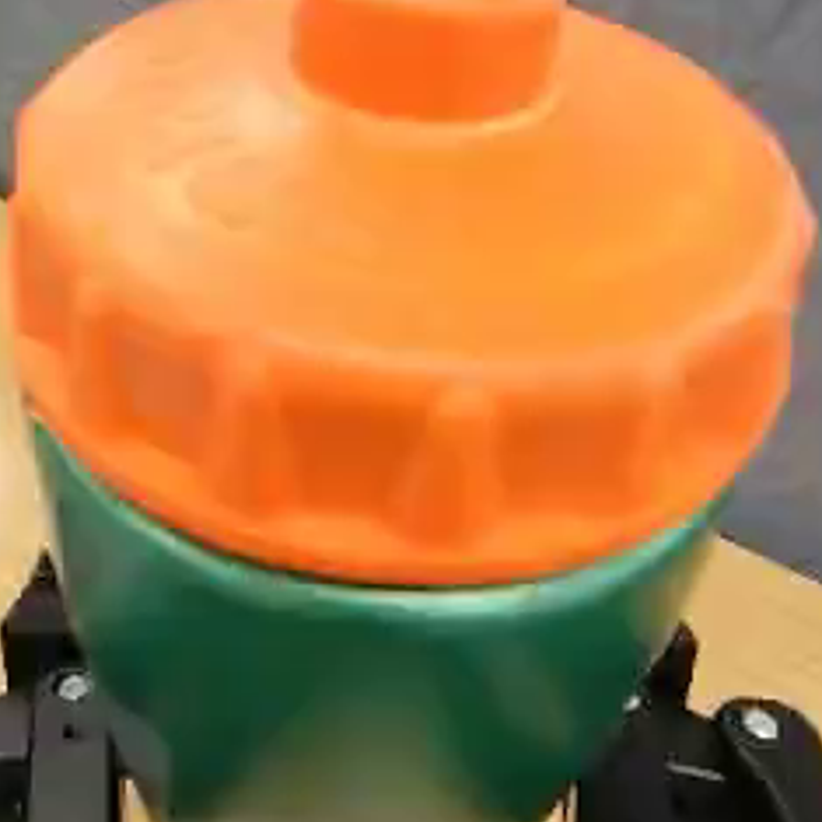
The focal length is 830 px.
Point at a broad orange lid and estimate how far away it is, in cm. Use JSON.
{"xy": [411, 267], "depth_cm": 5.5}
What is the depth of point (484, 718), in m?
0.068
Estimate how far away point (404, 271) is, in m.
0.055
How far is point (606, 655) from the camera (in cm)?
6.8
